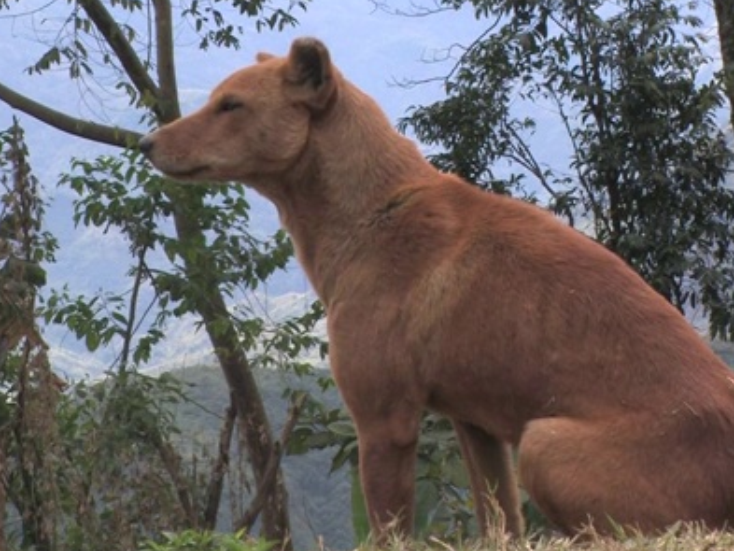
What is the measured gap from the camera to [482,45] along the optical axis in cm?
1353

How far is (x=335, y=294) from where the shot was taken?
6362 millimetres

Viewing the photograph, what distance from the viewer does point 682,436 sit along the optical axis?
573cm

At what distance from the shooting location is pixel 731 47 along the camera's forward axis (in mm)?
13938

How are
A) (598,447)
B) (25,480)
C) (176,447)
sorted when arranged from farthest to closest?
(176,447)
(25,480)
(598,447)

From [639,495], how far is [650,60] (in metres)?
7.73

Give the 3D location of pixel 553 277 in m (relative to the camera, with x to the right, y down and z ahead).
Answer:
(0.65, 0.01, 6.00)

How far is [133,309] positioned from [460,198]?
4893 mm

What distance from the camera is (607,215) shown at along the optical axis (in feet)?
43.9

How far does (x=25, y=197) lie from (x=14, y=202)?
0.24 feet

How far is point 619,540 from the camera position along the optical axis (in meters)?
5.18

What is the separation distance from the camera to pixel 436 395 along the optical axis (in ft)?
20.2

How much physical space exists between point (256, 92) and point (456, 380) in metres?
1.43

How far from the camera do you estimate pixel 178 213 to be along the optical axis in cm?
1124

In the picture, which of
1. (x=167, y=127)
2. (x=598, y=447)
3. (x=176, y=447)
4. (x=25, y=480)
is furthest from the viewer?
(x=176, y=447)

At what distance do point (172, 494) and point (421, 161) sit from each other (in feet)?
15.2

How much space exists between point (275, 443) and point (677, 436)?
6.10 m

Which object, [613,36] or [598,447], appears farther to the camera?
[613,36]

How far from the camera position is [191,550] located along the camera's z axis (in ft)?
22.7

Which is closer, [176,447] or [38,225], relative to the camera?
[38,225]

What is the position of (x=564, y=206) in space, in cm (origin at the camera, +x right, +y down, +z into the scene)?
(152, -53, 1323)

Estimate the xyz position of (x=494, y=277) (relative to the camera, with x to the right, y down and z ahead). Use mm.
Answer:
(446, 7, 6051)

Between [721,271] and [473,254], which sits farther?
[721,271]
